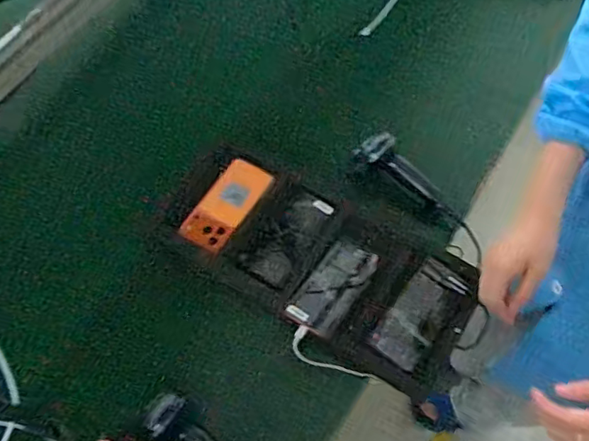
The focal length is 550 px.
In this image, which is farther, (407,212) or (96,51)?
(407,212)

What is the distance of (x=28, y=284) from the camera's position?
24.61 inches

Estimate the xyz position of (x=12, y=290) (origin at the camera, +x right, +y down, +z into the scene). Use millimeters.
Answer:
(-302, 76, 609)

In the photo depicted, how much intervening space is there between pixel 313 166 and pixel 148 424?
44.9 centimetres

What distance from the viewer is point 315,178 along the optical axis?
0.883 meters

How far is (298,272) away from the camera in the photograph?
0.849 m

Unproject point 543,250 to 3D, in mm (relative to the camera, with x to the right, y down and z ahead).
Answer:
(292, 35, 634)

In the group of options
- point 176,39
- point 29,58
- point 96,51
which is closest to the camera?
point 29,58

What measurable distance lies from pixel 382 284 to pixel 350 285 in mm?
47

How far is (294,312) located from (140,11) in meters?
0.419

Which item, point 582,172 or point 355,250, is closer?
point 582,172

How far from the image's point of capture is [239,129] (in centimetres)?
88.1

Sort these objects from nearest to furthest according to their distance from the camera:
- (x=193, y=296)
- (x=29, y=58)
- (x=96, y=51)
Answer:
(x=29, y=58)
(x=96, y=51)
(x=193, y=296)

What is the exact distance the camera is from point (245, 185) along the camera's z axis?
0.878 metres

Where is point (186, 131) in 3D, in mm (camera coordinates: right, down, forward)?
(-149, -122, 789)

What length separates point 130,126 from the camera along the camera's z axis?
69.6 centimetres

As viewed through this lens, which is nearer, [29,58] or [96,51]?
[29,58]

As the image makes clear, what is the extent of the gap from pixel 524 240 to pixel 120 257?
0.508 m

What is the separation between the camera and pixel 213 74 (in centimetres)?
81.1

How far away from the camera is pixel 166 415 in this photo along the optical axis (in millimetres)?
694

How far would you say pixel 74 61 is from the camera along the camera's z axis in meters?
0.584

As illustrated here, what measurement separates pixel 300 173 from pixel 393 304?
0.835 feet

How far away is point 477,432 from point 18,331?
3.588ft
